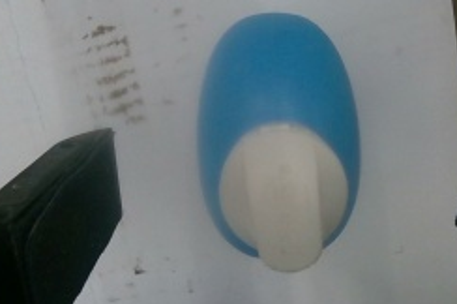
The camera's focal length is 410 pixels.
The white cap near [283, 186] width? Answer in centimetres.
3.1 cm
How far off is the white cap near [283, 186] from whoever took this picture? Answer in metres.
Approximately 0.094 m.
